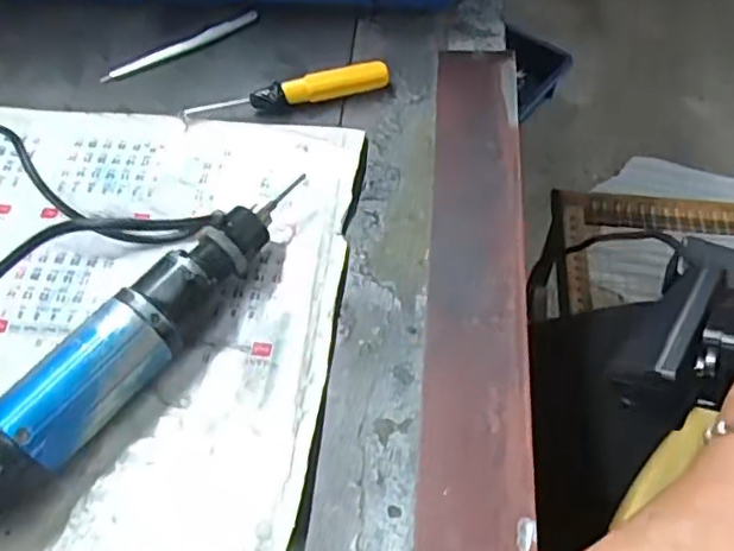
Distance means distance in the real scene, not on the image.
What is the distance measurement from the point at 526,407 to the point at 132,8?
37.2 centimetres

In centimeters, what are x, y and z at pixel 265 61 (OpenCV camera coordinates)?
(-6.6, -13.9, 45.3)

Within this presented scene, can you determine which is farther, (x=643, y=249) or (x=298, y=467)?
(x=643, y=249)

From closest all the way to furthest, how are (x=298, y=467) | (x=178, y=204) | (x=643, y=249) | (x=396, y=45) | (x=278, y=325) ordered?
(x=298, y=467) → (x=278, y=325) → (x=178, y=204) → (x=396, y=45) → (x=643, y=249)

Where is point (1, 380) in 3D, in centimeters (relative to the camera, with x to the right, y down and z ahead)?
(-17.7, 5.1, 34.0)

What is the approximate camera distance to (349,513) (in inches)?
11.72

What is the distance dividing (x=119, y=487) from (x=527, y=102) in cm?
114.7

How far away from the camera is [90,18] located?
1.557ft

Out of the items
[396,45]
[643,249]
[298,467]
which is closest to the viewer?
[298,467]

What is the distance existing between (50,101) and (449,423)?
31.9 centimetres

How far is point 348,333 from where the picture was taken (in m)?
0.34

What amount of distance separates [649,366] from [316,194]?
0.20 metres

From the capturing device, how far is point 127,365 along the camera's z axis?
305 millimetres

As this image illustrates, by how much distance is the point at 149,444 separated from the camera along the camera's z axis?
12.45 inches

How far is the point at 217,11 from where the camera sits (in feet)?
1.56

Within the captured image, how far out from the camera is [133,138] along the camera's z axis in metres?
0.42

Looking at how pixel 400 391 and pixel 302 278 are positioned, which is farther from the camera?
pixel 302 278

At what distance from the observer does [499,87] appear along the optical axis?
42.3cm

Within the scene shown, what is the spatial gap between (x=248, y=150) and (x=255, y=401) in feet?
0.51

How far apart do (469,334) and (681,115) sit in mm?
1132

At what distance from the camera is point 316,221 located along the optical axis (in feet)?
1.24

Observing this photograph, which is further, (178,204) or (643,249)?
(643,249)

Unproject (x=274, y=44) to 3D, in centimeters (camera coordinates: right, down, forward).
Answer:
(-6.0, -15.2, 46.0)
